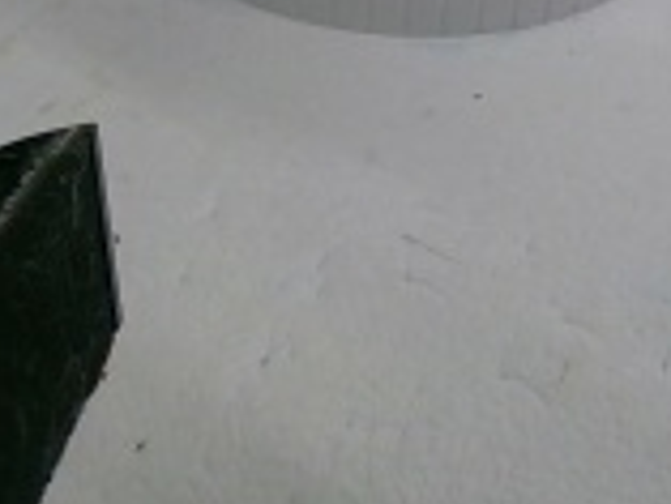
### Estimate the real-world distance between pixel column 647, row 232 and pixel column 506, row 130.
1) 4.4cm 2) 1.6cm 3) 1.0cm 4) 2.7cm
1) 4.4cm

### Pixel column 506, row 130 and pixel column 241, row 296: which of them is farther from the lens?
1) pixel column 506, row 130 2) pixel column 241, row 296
1) pixel column 506, row 130

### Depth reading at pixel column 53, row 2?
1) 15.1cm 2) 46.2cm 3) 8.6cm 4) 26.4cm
4) 26.4cm

